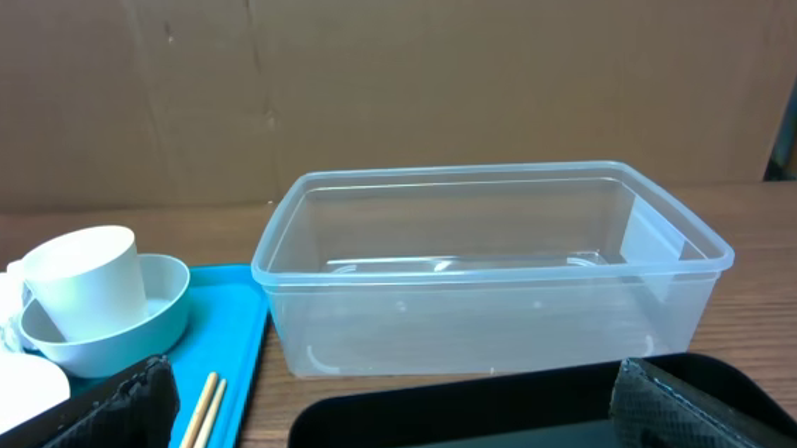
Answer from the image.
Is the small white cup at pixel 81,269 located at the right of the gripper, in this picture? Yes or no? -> No
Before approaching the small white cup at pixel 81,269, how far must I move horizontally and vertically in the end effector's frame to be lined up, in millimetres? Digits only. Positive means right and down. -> -240, 112
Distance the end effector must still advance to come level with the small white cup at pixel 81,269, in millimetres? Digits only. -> 224
